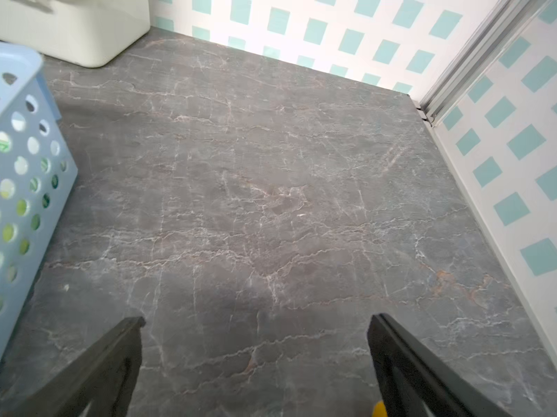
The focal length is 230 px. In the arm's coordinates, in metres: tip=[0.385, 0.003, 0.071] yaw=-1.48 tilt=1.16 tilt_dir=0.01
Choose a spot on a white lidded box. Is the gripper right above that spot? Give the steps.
White lidded box: pixel (69, 33)
Going straight down, the gripper lands at: (237, 359)
Gap right in the picture ≈ -0.195 m
Gap up in the picture ≈ 0.258 m
Picture right, in the arm's axes = (cos(yaw), sin(yaw)) = (cos(-1.48), sin(-1.48)) = (0.091, -0.996)
Picture up, in the arm's axes = (-sin(yaw), cos(yaw)) = (0.996, 0.091)
Move = gap right × picture right + gap up × picture up = -0.195 × (0.091, -0.996) + 0.258 × (0.996, 0.091) = (0.239, 0.218) m
New position = tip + move = (0.385, 0.003) + (0.239, 0.218) = (0.624, 0.221) m
Length of the move = √(0.239² + 0.218²) = 0.323 m
Lined up (within 0.02 m)? 0.323 ≥ 0.02, so no
